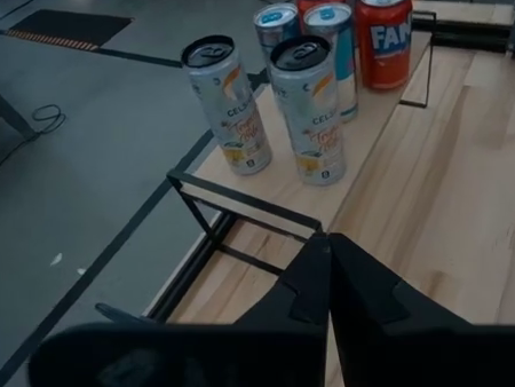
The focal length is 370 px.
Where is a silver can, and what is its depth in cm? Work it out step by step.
Location: (275, 18)
Edges: (258, 37), (299, 26)
Size in the image = √((299 − 258)² + (37 − 26)²) = 42 px
Physical size ≈ 4.8 cm
Distance = focal length × physical size / size in the image = 370 × 4.8 / 42 = 42.3 cm
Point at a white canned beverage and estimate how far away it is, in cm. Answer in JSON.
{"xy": [211, 60], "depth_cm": 34.8}
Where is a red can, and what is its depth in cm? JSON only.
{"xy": [383, 2], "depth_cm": 41.9}
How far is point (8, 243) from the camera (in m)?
1.807
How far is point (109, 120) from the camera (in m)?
2.309
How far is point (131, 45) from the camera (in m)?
2.900
